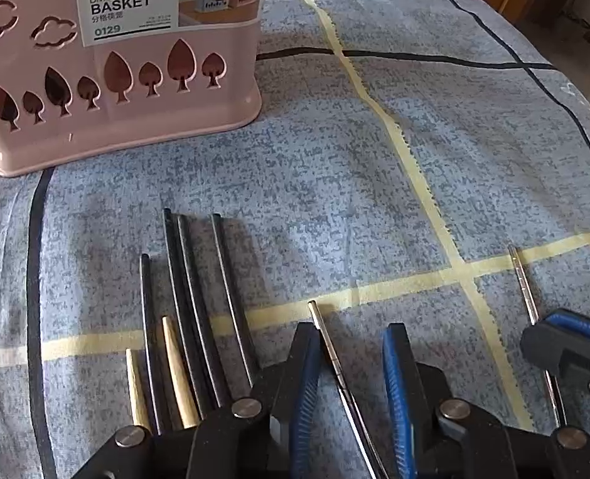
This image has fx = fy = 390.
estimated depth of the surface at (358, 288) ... 14 centimeters.
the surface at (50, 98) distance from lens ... 13 centimeters.
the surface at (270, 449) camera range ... 7 centimeters.
